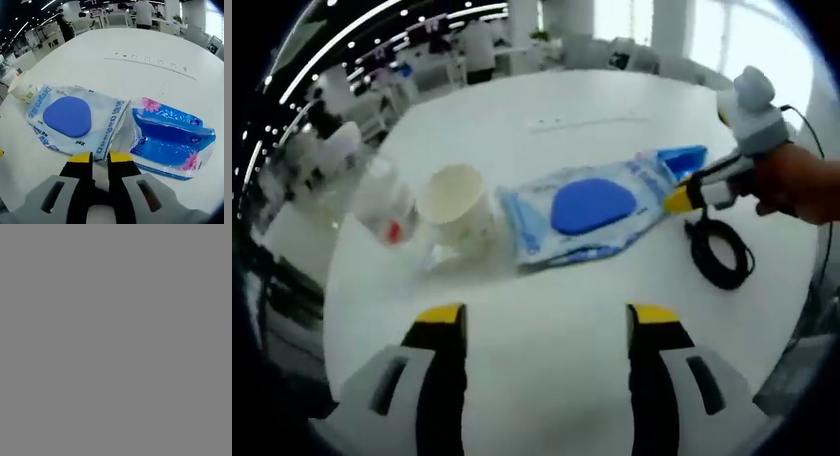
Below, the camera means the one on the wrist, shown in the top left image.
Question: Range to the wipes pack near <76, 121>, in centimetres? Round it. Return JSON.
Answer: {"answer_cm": 15}

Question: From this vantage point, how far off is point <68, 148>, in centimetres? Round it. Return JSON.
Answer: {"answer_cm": 13}

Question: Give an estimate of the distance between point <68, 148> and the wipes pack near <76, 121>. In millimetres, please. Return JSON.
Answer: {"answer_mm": 45}

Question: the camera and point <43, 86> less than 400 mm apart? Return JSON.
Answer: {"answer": true}

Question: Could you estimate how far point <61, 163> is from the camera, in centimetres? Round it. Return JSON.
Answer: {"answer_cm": 12}

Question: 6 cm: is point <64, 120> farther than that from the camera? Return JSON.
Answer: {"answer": true}

